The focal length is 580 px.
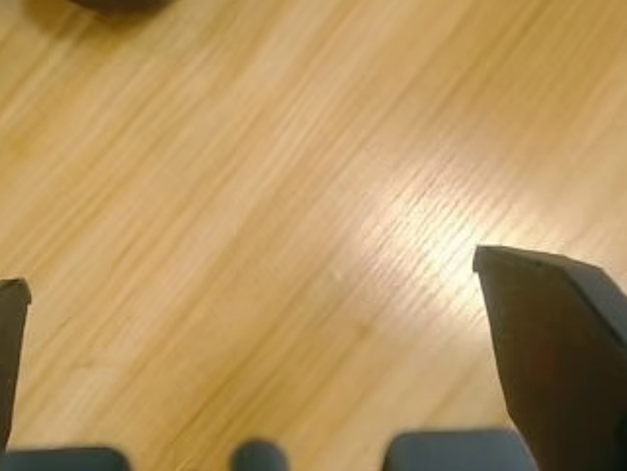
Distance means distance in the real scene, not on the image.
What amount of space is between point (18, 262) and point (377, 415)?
141mm

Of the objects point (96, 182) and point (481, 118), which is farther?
point (481, 118)

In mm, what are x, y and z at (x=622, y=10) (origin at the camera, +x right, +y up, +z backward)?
(118, 85, -252)

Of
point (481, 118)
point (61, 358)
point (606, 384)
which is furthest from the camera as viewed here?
point (481, 118)

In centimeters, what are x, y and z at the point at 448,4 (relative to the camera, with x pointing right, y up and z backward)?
(5.0, 8.6, -24.2)

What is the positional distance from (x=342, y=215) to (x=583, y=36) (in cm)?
11.7

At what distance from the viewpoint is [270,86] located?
8.89 inches

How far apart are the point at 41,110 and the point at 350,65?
115 millimetres

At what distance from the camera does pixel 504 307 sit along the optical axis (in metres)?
0.112

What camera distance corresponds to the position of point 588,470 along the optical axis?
83 millimetres

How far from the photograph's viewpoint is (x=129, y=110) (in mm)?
216

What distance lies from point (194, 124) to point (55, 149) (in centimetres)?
5.1

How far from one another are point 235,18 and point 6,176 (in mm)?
103

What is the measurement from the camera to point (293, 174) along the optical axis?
0.723ft

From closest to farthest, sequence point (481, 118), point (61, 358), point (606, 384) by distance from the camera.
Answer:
point (606, 384) → point (61, 358) → point (481, 118)

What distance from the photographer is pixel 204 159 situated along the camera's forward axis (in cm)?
21.7

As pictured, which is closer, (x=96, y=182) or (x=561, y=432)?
(x=561, y=432)

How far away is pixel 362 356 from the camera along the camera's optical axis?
210 mm

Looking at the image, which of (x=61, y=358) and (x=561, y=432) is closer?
(x=561, y=432)

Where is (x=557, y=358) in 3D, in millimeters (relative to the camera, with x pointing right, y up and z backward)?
(39, -20, -95)

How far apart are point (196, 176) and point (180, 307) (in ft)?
0.159

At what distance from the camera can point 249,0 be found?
9.10 inches

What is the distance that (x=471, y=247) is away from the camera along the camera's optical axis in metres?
0.225
